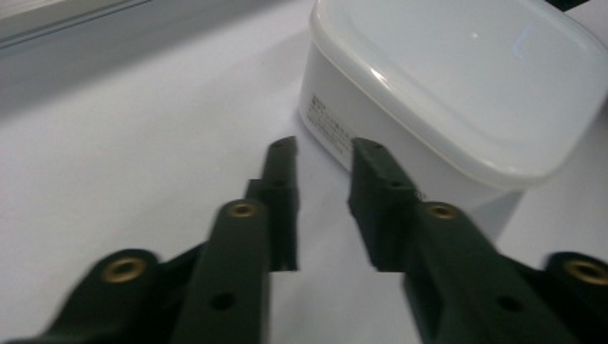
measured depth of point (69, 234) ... 12.3cm
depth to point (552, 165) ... 10.6cm
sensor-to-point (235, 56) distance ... 18.9cm
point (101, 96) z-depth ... 15.7cm
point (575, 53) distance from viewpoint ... 14.4cm
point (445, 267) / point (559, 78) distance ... 12.6cm
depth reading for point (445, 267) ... 6.1cm
